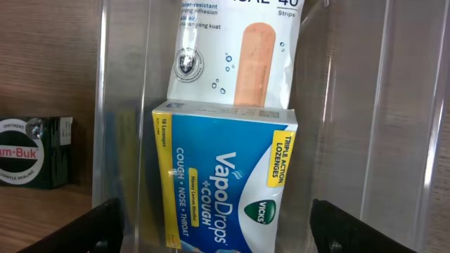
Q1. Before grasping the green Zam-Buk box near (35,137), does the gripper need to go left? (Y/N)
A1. Y.

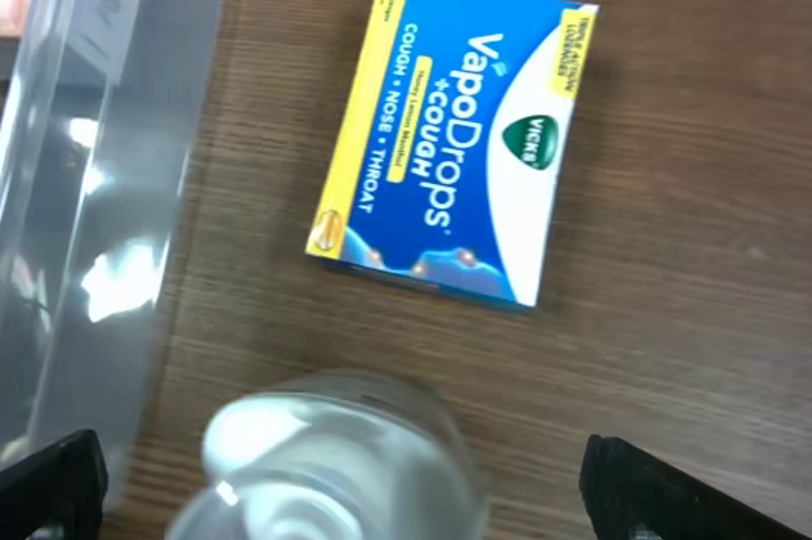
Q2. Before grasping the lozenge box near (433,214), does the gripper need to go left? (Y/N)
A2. N.

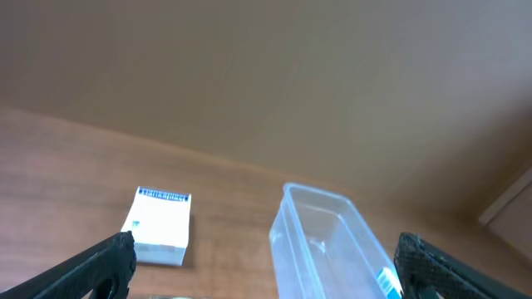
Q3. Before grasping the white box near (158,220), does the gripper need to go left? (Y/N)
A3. Y.

